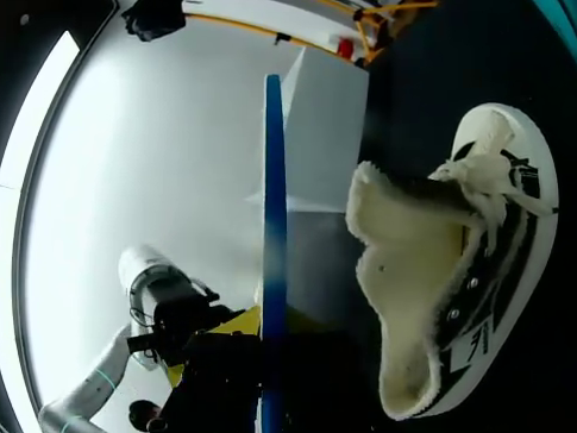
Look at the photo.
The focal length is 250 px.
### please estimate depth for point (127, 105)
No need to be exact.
Roughly 5 feet from the viewpoint.

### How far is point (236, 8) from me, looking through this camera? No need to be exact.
Around 5 feet.

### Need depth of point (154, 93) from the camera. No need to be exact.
Close to 5 feet.

